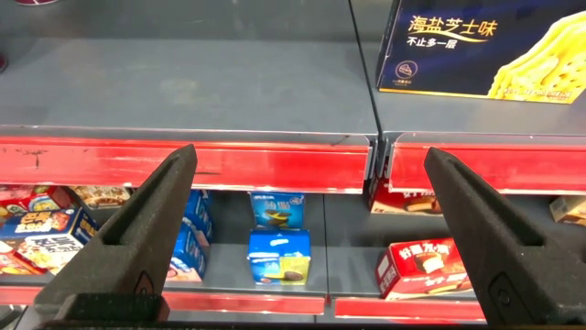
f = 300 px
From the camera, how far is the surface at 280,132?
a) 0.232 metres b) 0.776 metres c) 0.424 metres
a
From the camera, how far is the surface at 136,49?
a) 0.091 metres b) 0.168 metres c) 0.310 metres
c
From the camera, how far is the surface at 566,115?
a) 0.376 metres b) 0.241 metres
b
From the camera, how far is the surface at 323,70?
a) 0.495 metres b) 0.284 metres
b
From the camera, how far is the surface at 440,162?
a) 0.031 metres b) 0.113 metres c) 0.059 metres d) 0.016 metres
b
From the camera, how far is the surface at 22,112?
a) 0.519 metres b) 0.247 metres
b
